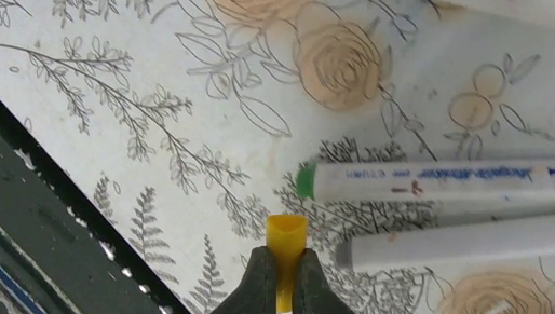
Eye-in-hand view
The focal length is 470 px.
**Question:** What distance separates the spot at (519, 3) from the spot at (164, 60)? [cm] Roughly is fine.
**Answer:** 11 cm.

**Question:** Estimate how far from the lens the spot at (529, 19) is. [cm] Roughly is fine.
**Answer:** 13 cm.

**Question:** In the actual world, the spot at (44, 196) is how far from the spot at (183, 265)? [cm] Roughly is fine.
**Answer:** 7 cm.

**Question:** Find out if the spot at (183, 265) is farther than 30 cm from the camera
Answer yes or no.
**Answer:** No.

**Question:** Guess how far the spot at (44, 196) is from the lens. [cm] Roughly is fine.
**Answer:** 20 cm.

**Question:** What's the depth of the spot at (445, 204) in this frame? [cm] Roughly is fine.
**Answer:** 16 cm.

